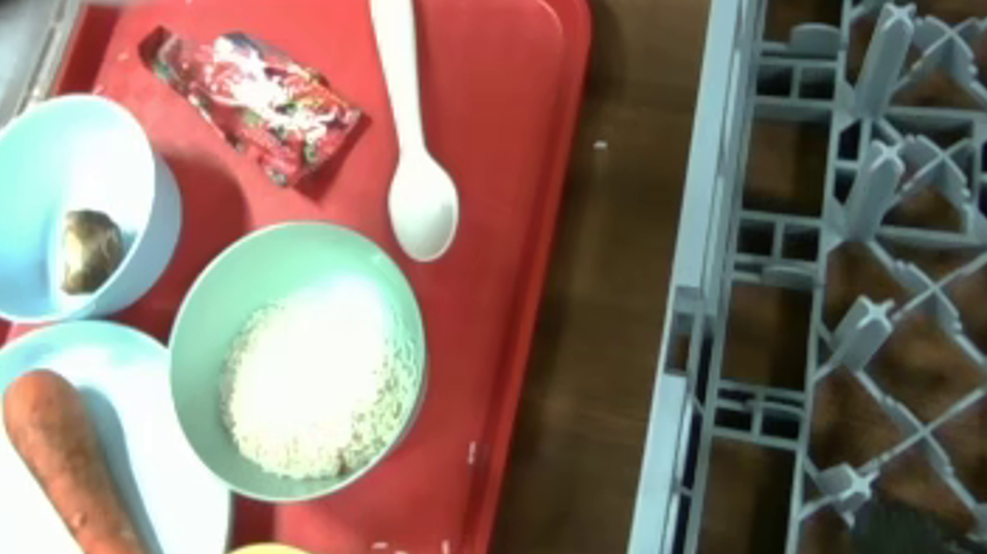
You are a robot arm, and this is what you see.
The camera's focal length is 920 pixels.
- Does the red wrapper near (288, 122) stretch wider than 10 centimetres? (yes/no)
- No
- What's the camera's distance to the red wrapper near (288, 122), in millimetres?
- 474 millimetres
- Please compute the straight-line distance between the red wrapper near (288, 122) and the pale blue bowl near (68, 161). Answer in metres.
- 0.118 metres
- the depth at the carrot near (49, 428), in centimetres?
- 42.5 centimetres
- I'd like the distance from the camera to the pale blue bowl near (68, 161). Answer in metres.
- 0.480 metres
